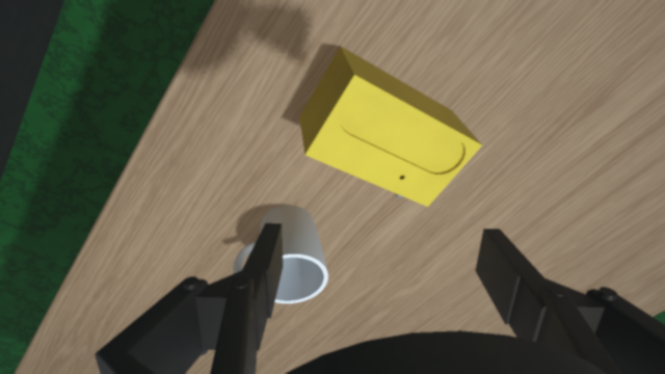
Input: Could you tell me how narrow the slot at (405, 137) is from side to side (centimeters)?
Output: 3.9 cm.
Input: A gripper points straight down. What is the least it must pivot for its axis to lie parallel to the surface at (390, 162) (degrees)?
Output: 90 deg.
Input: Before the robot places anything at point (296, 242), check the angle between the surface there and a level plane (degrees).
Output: 87 deg.
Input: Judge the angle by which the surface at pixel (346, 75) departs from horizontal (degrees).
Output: 90 deg.
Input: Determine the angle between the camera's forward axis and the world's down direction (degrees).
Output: 38 deg.
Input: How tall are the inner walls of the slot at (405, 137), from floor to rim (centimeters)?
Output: 0.4 cm.
